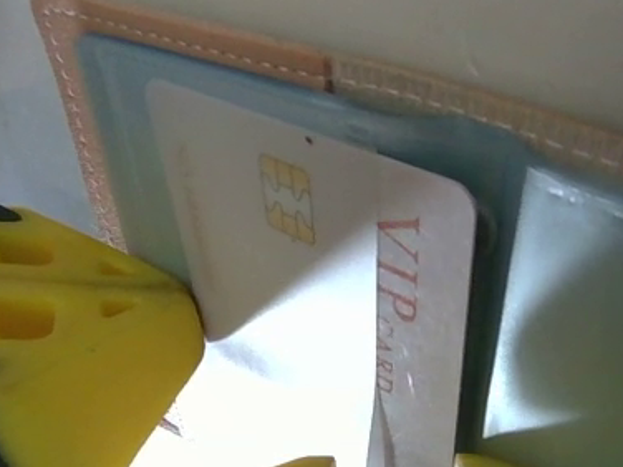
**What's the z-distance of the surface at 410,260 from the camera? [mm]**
About 78 mm from the camera.

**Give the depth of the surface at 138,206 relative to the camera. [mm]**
121 mm or so.

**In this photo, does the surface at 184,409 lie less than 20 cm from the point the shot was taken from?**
Yes.

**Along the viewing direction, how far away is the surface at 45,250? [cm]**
Somewhere near 12.3 cm.

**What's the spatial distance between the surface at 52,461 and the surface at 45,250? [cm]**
Approximately 4.1 cm.

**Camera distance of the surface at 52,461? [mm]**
It's 97 mm away.

